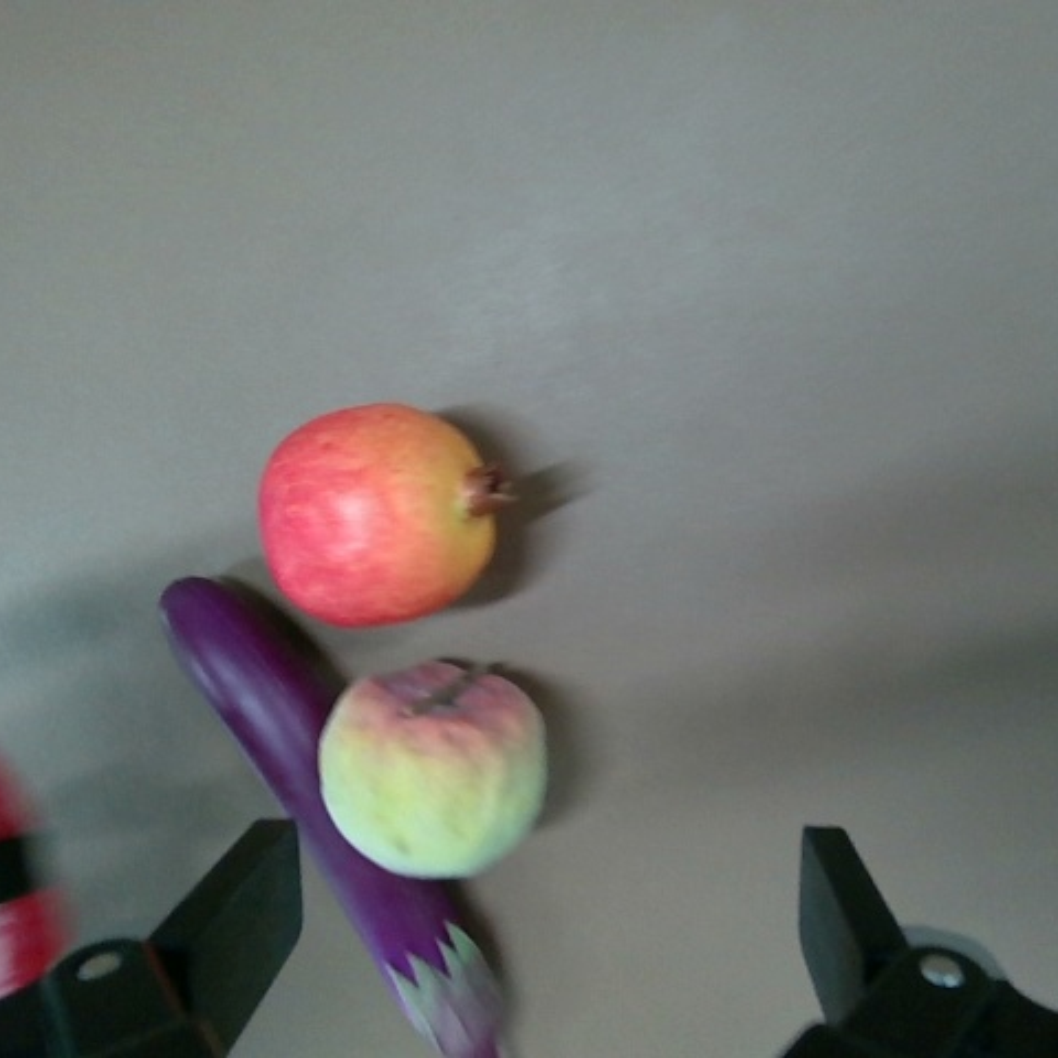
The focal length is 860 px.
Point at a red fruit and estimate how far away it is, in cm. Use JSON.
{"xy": [380, 497], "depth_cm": 27.3}
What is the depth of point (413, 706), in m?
0.300
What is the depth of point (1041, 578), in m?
0.290
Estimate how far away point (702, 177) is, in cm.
29.6
